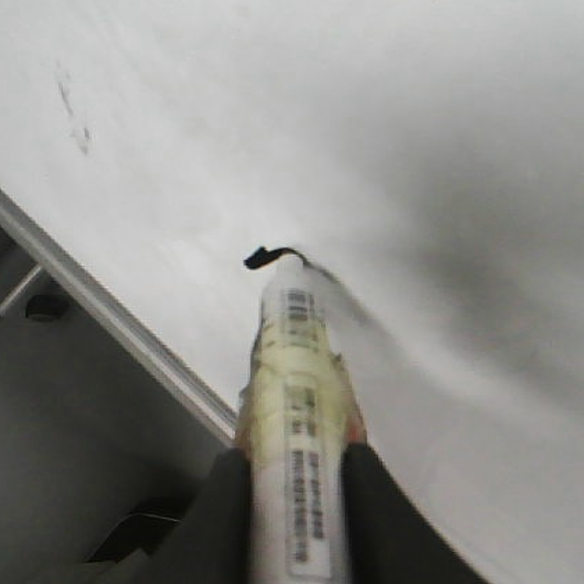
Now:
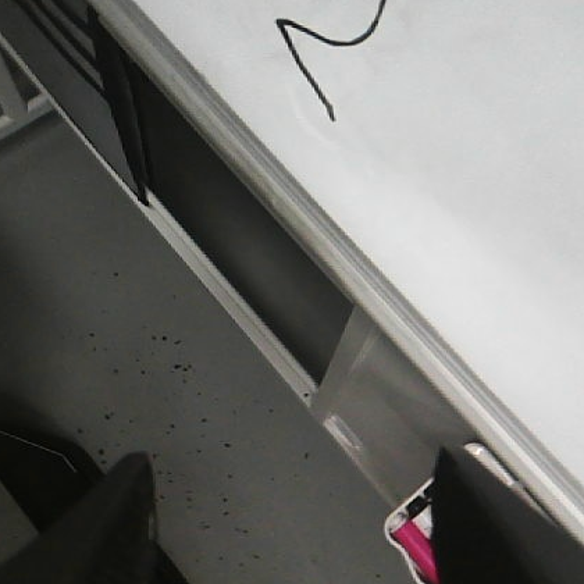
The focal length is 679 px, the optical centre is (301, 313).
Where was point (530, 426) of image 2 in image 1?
out of view
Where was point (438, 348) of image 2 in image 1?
out of view
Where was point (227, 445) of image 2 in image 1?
hidden
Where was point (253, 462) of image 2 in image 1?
hidden
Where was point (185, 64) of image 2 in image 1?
[160, 341]
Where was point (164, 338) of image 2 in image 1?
hidden
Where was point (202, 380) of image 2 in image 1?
hidden
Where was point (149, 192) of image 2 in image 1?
hidden
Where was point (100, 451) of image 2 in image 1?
hidden
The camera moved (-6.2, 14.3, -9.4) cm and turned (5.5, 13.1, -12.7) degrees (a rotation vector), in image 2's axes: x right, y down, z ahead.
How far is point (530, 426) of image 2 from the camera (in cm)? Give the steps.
Same point in image 1: out of view, so can't triangulate
Depth ≈ 29.1 cm
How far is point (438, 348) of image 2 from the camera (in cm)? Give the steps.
Same point in image 1: out of view, so can't triangulate
Depth ≈ 30.6 cm
